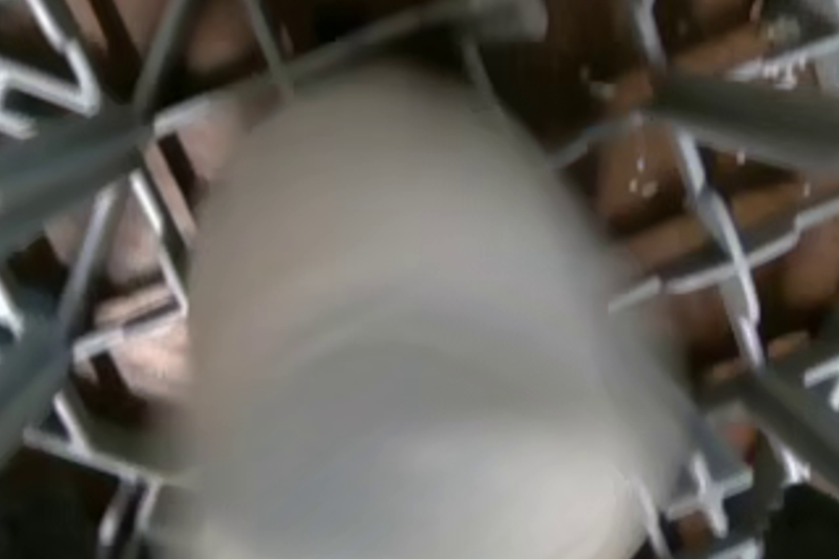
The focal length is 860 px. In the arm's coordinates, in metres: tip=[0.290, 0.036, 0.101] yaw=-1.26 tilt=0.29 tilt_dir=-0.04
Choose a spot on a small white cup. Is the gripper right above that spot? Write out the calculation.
Small white cup: pixel (410, 379)
Spot straight below the gripper: (411, 487)
Offset right in the image ≈ 0.000 m
Offset up in the image ≈ 0.013 m
Image right, in the arm's axes = (cos(yaw), sin(yaw)) = (cos(-1.26), sin(-1.26)) = (0.306, -0.952)
Image up, in the arm's axes = (-sin(yaw), cos(yaw)) = (0.952, 0.306)
Move = offset right × image right + offset up × image up = 0.000 × (0.306, -0.952) + 0.013 × (0.952, 0.306) = (0.012, 0.004) m
New position = tip + move = (0.290, 0.036) + (0.012, 0.004) = (0.302, 0.040) m
Length of the move = √(0.012² + 0.004²) = 0.013 m
Lined up (within 0.02 m)? 0.013 < 0.02, so yes
